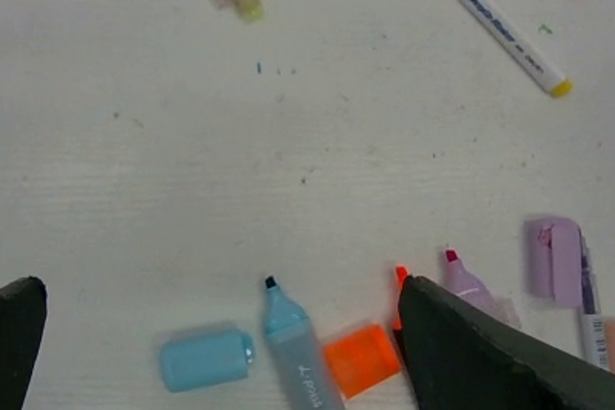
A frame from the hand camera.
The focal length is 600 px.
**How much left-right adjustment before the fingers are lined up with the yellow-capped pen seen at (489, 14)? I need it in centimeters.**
Right: 13.0 cm.

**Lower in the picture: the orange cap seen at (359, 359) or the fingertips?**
The orange cap seen at (359, 359).

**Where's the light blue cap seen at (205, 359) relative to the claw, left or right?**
Left.

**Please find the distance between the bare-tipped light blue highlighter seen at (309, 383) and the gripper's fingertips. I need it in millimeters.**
154 mm.

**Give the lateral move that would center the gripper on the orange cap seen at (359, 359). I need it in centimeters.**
Right: 5.5 cm.

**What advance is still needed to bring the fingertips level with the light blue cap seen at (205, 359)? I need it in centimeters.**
4.6 cm.

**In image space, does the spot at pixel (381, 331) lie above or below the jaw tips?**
Below.

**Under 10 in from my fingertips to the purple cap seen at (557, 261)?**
Yes.

